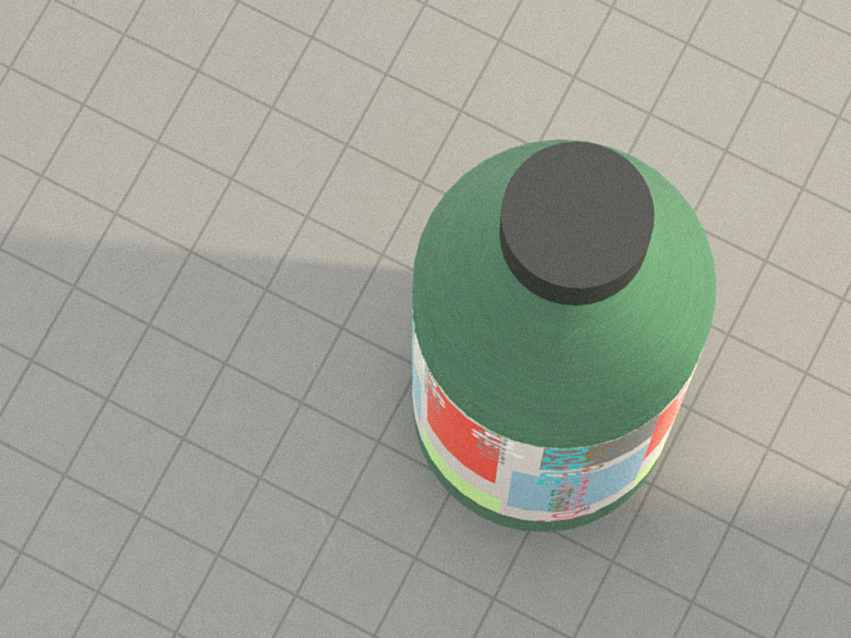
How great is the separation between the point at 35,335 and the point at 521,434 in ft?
0.550

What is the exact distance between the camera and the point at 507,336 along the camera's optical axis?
56.4cm

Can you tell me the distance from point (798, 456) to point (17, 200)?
211 mm

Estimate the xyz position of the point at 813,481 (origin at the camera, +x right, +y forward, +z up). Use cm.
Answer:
(9.8, 69.3, -4.1)

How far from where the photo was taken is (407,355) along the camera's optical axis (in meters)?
0.701

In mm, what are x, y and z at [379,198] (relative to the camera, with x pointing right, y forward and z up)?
(-12, 712, 31)

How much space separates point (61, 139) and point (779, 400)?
0.647ft

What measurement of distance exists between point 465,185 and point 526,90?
0.138 metres

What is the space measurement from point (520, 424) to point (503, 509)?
0.094 meters

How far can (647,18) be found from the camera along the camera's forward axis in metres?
0.725

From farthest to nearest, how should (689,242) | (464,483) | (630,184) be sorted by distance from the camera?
(464,483) > (689,242) > (630,184)

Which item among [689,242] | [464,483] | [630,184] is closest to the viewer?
[630,184]

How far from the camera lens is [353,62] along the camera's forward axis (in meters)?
0.721

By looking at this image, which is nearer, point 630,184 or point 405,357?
point 630,184

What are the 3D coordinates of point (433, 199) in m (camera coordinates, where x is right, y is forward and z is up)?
(0.002, 0.712, 0.031)

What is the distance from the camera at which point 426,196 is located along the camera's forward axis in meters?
0.712

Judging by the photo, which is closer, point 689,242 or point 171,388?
point 689,242

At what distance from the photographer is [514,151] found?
59.0cm

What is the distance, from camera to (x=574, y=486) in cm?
63.5

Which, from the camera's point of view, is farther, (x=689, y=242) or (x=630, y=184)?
(x=689, y=242)

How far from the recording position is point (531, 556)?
2.257 ft

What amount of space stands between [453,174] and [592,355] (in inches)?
6.29

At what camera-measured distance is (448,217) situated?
1.909 ft
